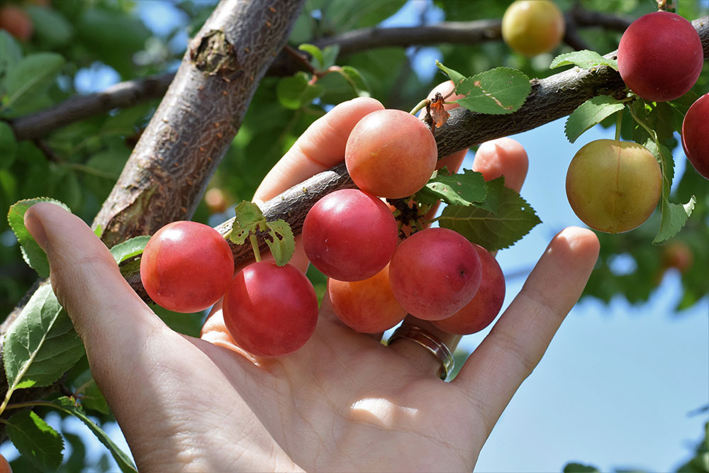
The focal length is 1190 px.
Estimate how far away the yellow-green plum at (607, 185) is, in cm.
34.4
